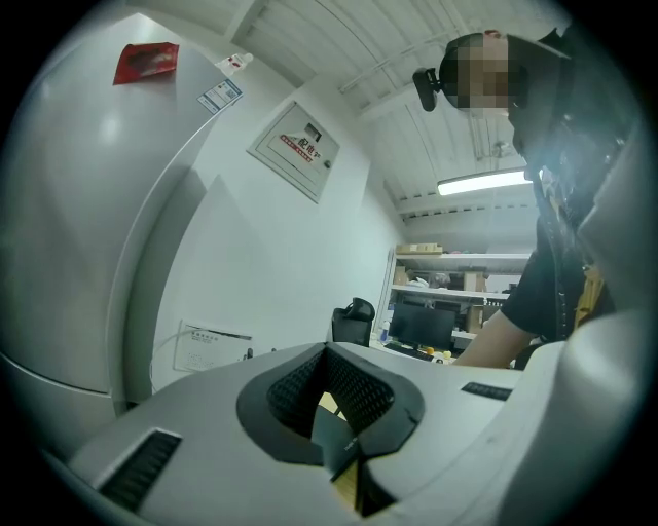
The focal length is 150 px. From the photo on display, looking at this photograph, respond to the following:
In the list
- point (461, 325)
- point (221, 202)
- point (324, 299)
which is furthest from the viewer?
point (461, 325)

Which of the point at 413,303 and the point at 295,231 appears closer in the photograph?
the point at 295,231

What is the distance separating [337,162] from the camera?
1.00 metres

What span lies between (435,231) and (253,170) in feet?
9.03

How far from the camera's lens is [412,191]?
2114 mm

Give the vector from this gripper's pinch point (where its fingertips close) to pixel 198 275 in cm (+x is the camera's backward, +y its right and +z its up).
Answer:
(-38.1, -50.6, 0.9)

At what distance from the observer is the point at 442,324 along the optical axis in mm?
1206

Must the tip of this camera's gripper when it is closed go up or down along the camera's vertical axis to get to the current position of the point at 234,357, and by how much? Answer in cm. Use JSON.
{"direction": "down", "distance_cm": 35.3}

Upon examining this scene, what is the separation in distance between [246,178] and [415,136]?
1.82 meters

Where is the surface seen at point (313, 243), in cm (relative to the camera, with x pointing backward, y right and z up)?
(-88.0, -9.3, 11.6)

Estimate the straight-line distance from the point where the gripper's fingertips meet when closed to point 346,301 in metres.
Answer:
1.38

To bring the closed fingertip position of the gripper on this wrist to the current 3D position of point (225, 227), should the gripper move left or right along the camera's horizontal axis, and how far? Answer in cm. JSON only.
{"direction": "left", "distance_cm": 43.0}

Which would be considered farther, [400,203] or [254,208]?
[400,203]

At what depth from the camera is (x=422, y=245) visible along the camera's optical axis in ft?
5.74

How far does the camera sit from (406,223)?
2.72m

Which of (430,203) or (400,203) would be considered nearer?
(430,203)

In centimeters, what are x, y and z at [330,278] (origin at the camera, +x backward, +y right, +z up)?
(-98.7, 0.8, -9.4)

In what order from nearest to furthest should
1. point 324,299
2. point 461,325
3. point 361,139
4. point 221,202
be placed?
point 221,202
point 324,299
point 361,139
point 461,325

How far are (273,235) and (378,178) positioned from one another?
6.084 ft

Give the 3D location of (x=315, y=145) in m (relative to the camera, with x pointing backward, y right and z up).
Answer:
(-0.845, -0.090, 0.759)

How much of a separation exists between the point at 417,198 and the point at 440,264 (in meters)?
1.12

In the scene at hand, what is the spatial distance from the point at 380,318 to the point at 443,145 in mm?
2230

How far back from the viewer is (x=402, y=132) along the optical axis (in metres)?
1.30

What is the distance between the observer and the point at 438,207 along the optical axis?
1984 millimetres

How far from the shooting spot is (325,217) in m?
0.94

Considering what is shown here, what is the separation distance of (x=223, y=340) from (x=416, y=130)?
2.34 meters

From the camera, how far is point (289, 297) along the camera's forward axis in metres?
0.78
